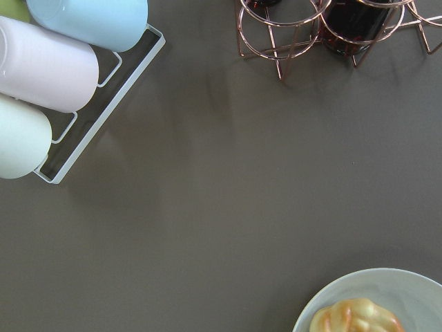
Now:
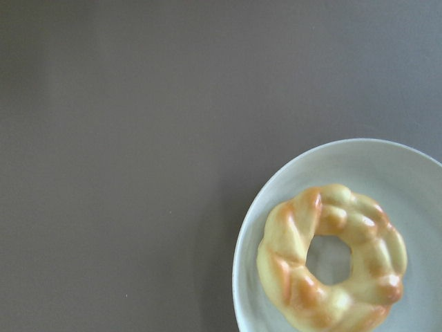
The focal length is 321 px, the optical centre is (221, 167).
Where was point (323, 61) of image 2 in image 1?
[360, 195]
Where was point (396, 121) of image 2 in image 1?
[419, 245]
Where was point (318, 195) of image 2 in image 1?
[348, 310]
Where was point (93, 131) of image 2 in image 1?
[193, 248]
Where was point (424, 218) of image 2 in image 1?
[436, 326]
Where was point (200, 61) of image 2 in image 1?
[266, 196]
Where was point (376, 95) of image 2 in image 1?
[403, 223]
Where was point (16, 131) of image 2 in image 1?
[145, 246]
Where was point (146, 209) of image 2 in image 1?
[228, 305]
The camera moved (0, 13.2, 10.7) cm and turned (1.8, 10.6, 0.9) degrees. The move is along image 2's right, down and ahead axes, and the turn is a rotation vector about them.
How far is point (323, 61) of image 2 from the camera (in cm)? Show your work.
In image 1: (360, 195)
Lens distortion: small
Corrected for the turn = (360, 195) rotated by (-1.8, -10.6, -0.9) degrees = (295, 202)
Disparity in y = 202 − 61 = 141 px
Pixels from centre = 202 − 167 = 35 px
Depth = (focal length × move down − pixels from centre × move ahead) / disparity = (321 × 13.2 − 35 × 10.7) / 141 = (4237.2 − 374.5) / 141 = 3862.7 / 141 = 27.4 cm
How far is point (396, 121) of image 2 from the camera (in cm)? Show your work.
In image 1: (419, 245)
Lens distortion: small
Corrected for the turn = (419, 245) rotated by (-1.8, -10.6, -0.9) degrees = (347, 246)
Disparity in y = 246 − 121 = 125 px
Pixels from centre = 246 − 167 = 79 px
Depth = (focal length × move down − pixels from centre × move ahead) / disparity = (321 × 13.2 − 79 × 10.7) / 125 = (4237.2 − 845.3) / 125 = 3391.9 / 125 = 27.1 cm
